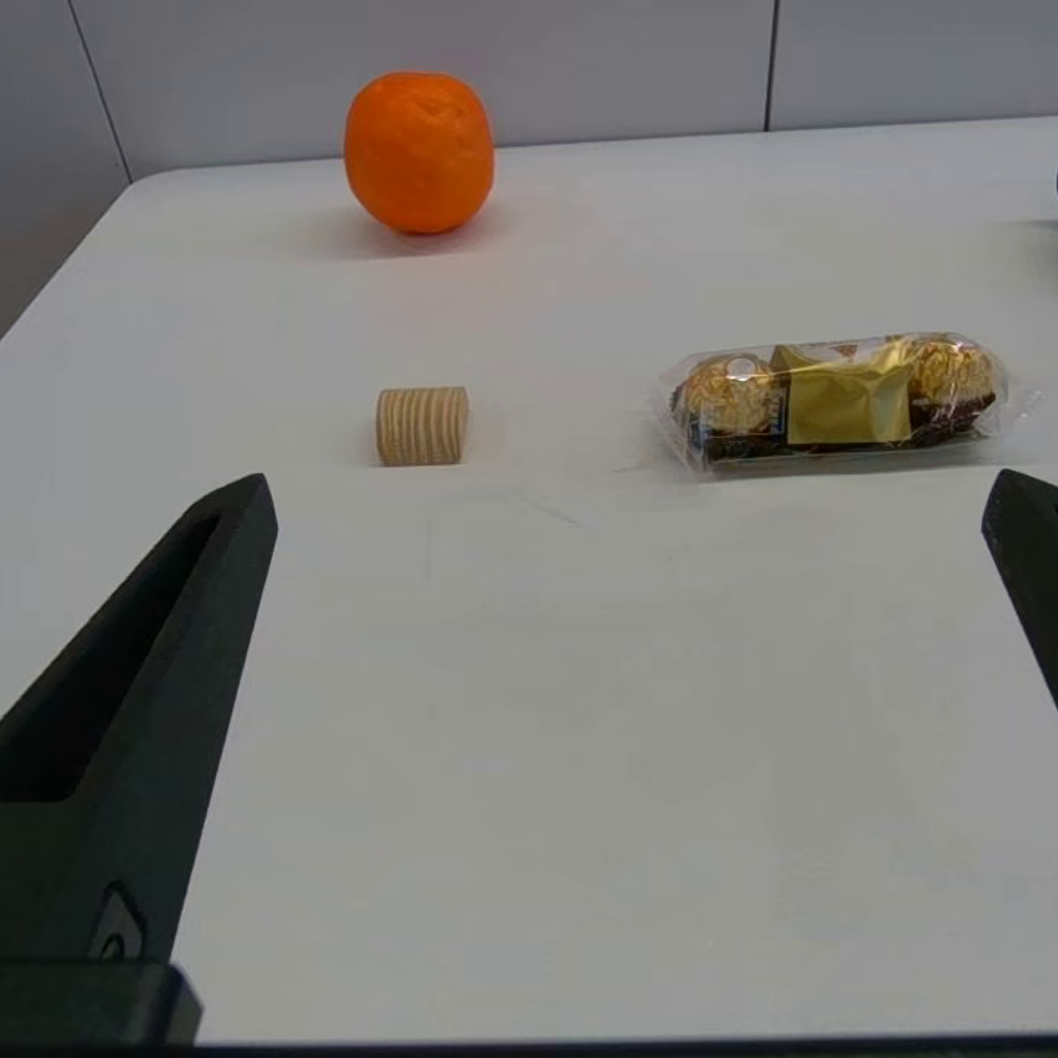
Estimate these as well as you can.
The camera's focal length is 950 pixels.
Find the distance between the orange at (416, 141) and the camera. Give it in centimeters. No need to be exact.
about 44 centimeters
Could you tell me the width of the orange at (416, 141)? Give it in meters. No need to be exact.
about 0.07 meters
